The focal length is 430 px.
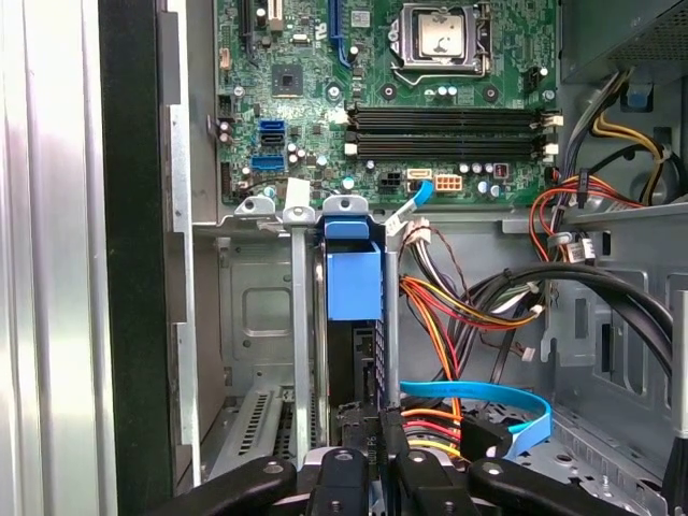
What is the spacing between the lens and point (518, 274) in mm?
271

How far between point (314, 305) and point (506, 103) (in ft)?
0.78

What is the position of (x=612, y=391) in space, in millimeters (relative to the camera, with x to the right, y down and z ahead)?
(169, 81, 265)

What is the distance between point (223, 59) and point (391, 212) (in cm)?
16.2

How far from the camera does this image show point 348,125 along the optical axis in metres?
0.30

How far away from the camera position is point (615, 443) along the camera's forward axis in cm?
25.6

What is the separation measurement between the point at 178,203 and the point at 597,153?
0.32 metres

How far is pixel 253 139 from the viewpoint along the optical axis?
0.990 feet

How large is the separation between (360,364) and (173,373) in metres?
0.07

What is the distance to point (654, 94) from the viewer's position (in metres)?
0.33

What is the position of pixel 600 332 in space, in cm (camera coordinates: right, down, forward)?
(20.1, 5.4, 33.0)

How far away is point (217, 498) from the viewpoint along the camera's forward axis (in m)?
0.09

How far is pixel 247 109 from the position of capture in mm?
301

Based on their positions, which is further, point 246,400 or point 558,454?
point 246,400

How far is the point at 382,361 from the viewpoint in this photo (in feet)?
0.57

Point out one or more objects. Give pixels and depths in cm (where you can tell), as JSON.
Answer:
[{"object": "metal drive cage", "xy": [301, 323], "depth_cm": 16.8}, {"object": "flat blue data cable", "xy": [484, 390]}, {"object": "disk", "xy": [354, 356], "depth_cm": 17.2}]

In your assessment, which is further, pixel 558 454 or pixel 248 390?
pixel 248 390
